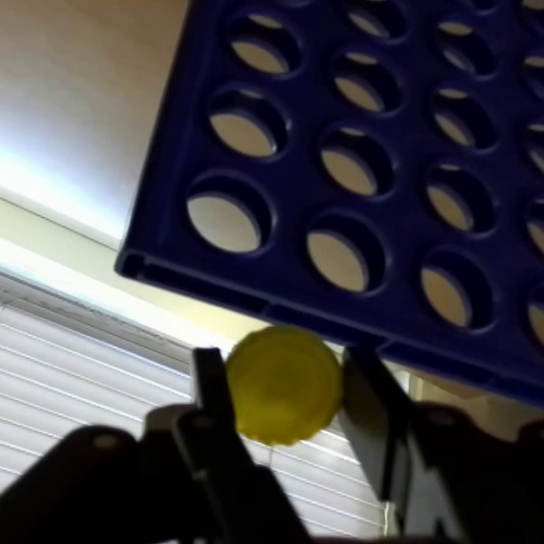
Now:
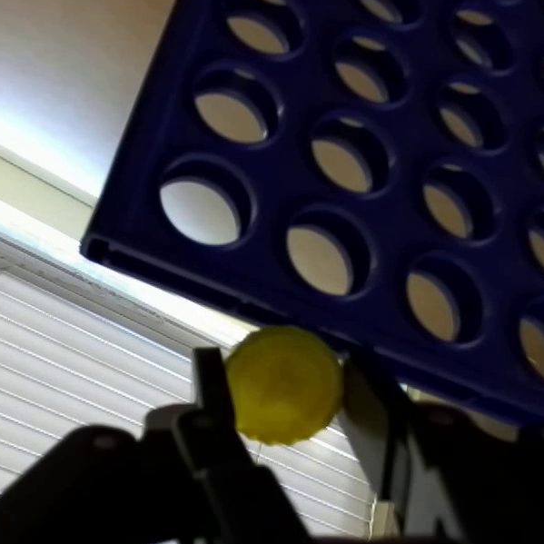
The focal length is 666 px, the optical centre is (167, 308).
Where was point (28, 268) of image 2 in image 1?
[30, 300]
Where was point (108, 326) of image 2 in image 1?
[112, 352]
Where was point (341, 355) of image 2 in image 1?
moved
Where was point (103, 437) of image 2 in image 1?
on the gripper
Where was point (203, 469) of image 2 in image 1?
on the gripper
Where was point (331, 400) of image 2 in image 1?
on the gripper
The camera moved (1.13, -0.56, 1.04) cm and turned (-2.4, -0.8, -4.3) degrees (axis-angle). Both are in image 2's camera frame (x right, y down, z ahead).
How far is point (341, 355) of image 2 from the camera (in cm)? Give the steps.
Match in image 1: it moved, so can't triangulate
Estimated depth ~ 16.2 cm
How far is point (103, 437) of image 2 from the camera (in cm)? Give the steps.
Match in image 1: it moves with the camera, so can't triangulate
Estimated depth ~ 11.7 cm
